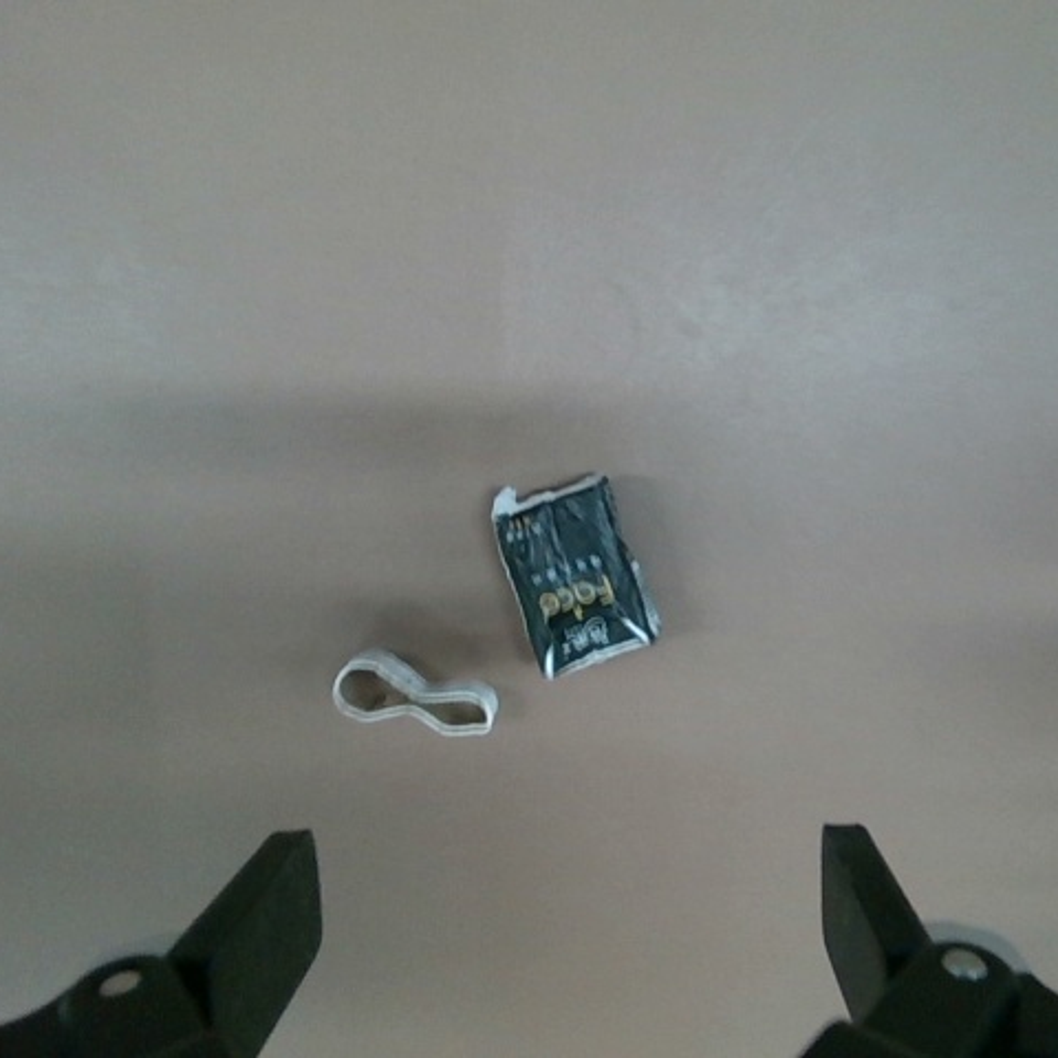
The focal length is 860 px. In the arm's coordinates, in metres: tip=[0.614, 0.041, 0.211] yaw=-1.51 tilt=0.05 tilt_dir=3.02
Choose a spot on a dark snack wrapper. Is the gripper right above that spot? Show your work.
Dark snack wrapper: at (580, 589)
Going straight down, the gripper lands at: (600, 604)
Offset right in the picture ≈ -0.008 m
Offset up in the picture ≈ 0.006 m
Picture right, in the arm's axes = (cos(yaw), sin(yaw)) = (cos(-1.51), sin(-1.51)) = (0.061, -0.998)
Picture up, in the arm's axes = (-sin(yaw), cos(yaw)) = (0.998, 0.061)
Move = offset right · picture right + offset up · picture up = -0.008 · (0.061, -0.998) + 0.006 · (0.998, 0.061) = (0.006, 0.008) m
Goal = tip + move = (0.614, 0.041) + (0.006, 0.008) = (0.620, 0.049) m
Distance to move = √(0.006² + 0.008²) = 0.010 m
Lined up (within 0.02 m)? 0.010 < 0.02, so yes
